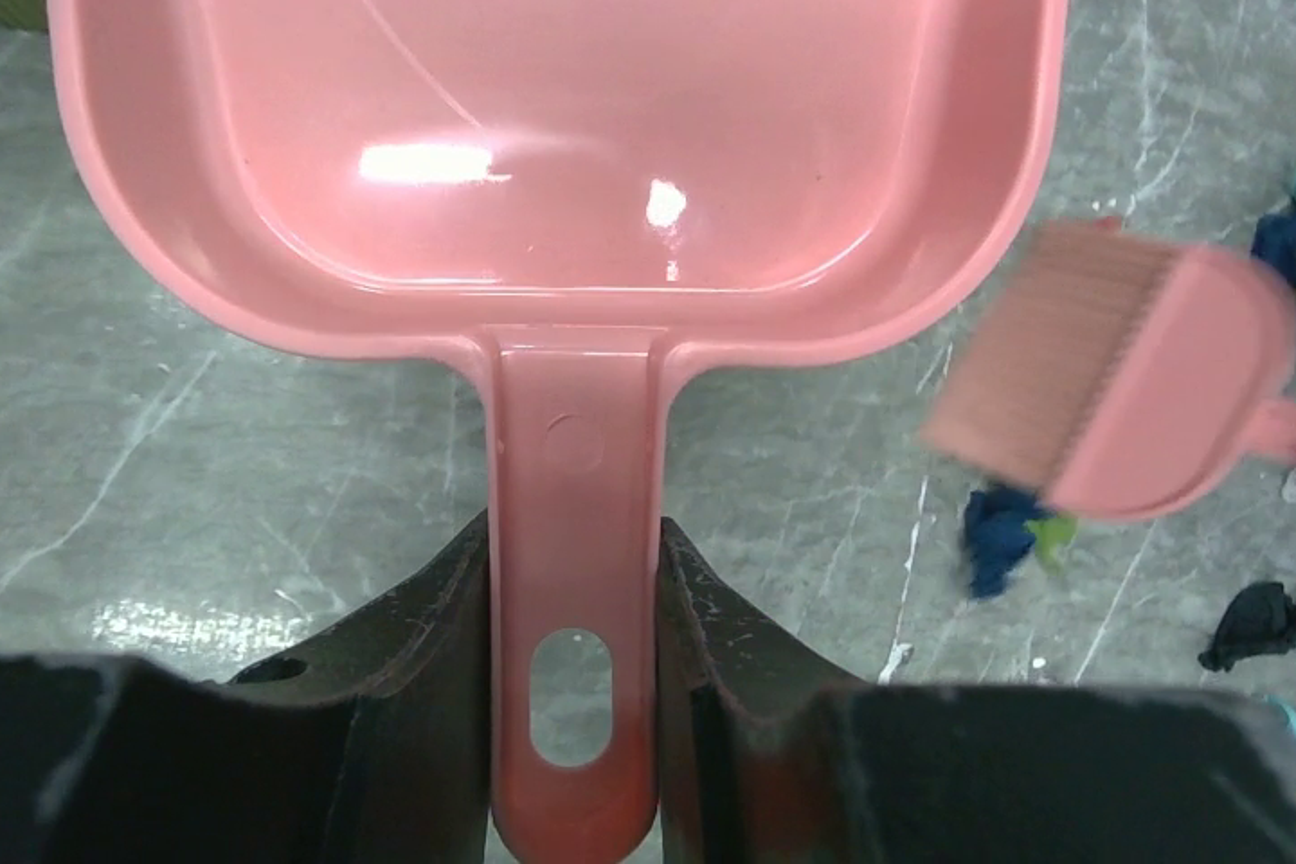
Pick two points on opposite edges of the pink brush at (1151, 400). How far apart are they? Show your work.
Actual size ≈ 11.5 cm
Opposite edges: (1094, 516), (1226, 250)
Size in the image = √((1226 − 1094)² + (516 − 250)²) = 297 px
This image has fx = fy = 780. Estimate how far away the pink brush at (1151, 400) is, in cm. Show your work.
Distance = focal length × actual size ÷ size in the image = 780 × 11.5 ÷ 297 = 30.2 cm
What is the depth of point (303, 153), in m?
0.129
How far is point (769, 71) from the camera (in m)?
0.135
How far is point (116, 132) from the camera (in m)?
0.111
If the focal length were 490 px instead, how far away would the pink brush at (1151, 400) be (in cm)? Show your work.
Distance = focal length × actual size ÷ size in the image = 490 × 11.5 ÷ 297 = 19.0 cm
